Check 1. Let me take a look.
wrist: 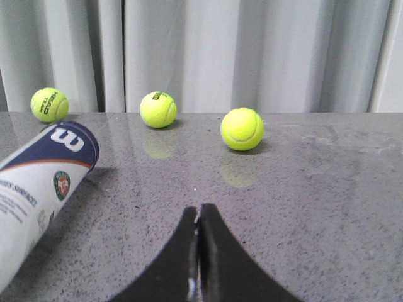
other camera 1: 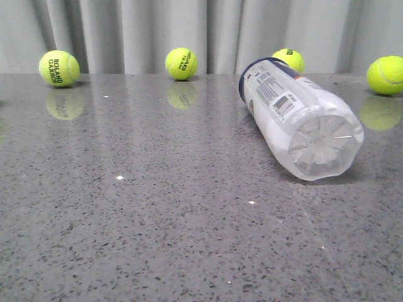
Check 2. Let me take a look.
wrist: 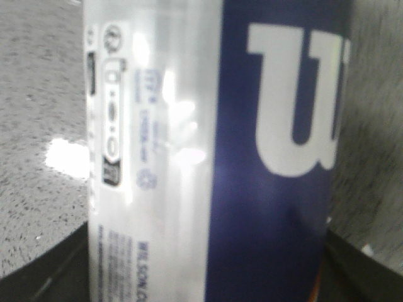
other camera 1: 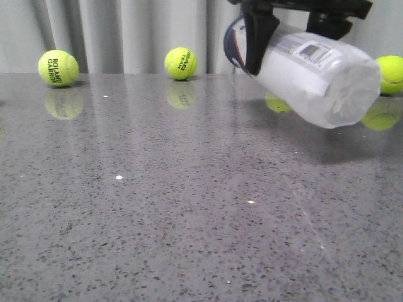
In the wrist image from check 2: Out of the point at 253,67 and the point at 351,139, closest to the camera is the point at 253,67.
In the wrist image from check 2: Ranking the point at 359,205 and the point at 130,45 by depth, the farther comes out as the point at 359,205.
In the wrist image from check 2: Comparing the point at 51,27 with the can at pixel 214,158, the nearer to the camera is the can at pixel 214,158.
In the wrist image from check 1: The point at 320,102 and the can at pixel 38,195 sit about sixty-one centimetres from each other.
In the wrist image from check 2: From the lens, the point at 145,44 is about six centimetres away.
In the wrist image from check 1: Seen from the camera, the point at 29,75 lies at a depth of sixty-eight centimetres.
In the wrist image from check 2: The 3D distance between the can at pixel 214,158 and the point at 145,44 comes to three centimetres.
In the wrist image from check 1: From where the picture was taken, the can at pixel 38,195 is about twenty-eight centimetres away.
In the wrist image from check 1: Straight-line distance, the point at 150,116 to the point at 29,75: thirty-two centimetres.
